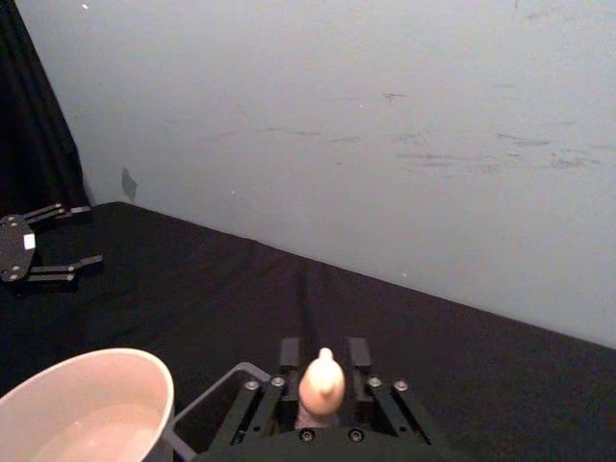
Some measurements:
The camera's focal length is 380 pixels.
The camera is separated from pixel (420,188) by 39.9 cm.
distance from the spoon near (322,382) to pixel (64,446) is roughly 26.2 cm
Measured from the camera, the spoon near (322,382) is 13.0 cm away.
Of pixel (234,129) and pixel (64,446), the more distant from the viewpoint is pixel (234,129).
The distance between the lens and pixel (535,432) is 27.4 cm.
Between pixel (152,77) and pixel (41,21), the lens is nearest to pixel (152,77).
